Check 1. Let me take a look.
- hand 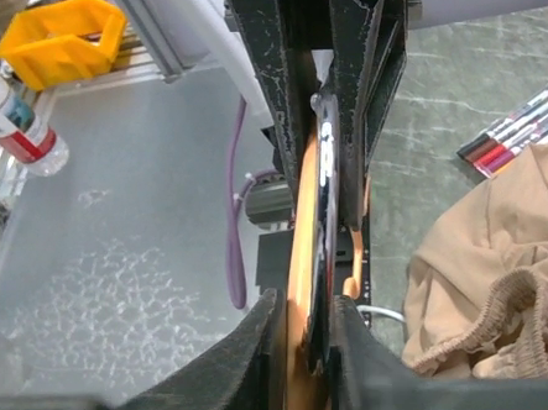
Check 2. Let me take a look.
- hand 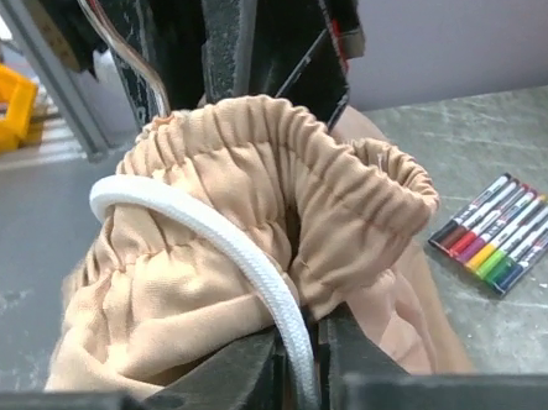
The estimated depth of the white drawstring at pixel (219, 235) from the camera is 0.11 m.
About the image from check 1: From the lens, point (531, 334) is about 0.34 m away.
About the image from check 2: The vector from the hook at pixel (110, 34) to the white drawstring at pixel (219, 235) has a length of 0.07 m.
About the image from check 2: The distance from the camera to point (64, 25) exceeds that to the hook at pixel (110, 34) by 0.33 m.
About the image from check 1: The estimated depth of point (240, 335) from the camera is 0.11 m.
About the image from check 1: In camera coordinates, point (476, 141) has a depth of 0.59 m.
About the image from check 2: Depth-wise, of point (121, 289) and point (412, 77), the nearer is point (121, 289).
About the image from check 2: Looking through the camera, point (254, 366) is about 0.09 m away.
